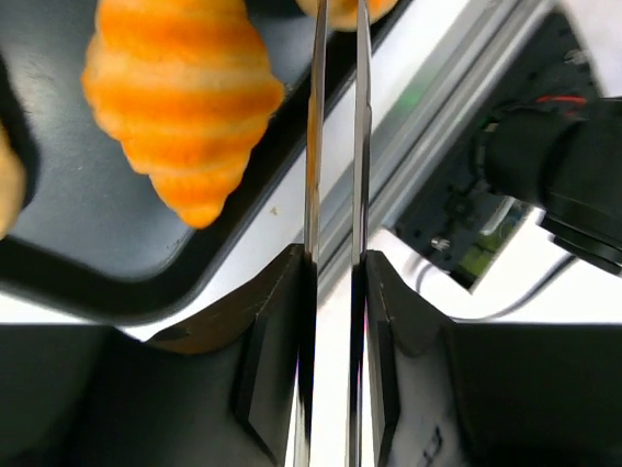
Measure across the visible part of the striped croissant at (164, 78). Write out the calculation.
Actual span: about 7.8 cm
Edges: (93, 112), (259, 35)
Span in pixels = sqrt((259 - 93)^2 + (112 - 35)^2) = 183 px
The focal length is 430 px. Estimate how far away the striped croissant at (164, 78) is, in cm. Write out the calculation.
Distance from the camera = focal length * actual span / span in pixels = 430 * 7.8 / 183 = 18.3 cm
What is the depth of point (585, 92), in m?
0.342
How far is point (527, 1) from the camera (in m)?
0.304
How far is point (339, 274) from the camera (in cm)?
29.6
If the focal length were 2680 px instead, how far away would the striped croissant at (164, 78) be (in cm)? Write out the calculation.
Distance from the camera = focal length * actual span / span in pixels = 2680 * 7.8 / 183 = 114.2 cm
